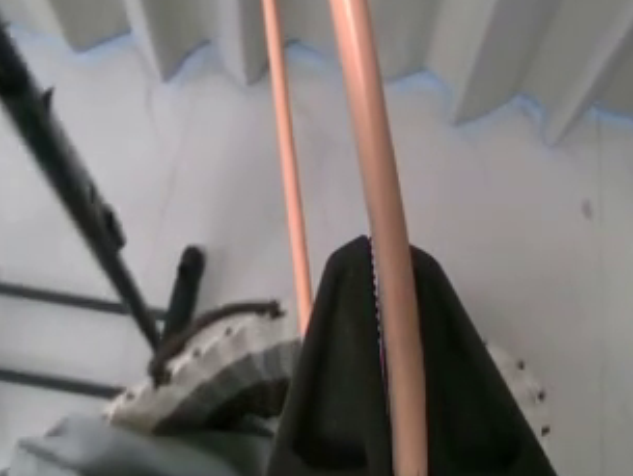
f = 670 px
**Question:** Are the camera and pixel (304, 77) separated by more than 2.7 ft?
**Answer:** Yes.

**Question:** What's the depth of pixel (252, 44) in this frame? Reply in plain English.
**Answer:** The camera is 4.0 ft from pixel (252, 44).

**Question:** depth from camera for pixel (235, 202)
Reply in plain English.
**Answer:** Roughly 4.1 ft from the viewpoint.

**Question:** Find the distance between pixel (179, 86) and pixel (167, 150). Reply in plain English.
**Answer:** Straight line: 0.5 ft.

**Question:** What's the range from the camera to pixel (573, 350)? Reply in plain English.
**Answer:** Depth: 3.9 ft.

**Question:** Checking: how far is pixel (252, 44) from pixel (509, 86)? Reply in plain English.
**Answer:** Just about 1.6 ft.

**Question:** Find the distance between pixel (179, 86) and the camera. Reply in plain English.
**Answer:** Maybe 4.4 ft.

